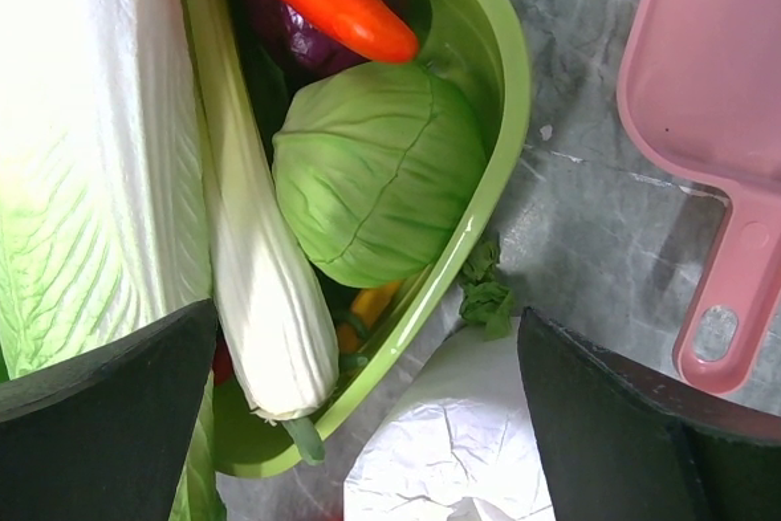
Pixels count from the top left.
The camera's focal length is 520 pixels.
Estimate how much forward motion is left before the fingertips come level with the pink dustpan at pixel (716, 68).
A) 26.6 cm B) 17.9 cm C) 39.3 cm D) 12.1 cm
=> D) 12.1 cm
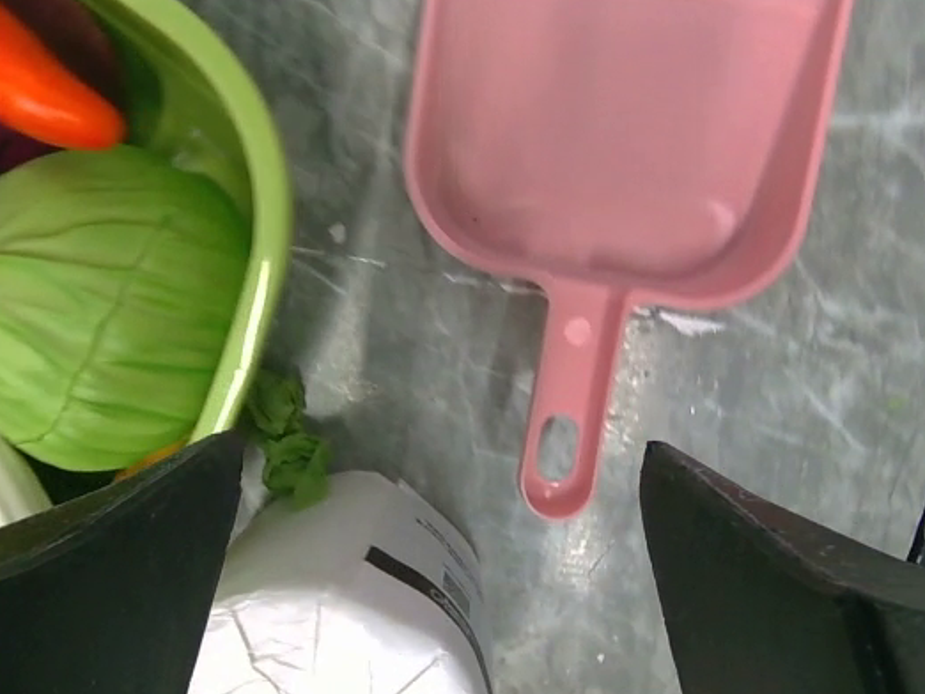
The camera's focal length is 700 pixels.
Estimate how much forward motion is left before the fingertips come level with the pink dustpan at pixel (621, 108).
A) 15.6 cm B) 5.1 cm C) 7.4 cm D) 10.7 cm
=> A) 15.6 cm
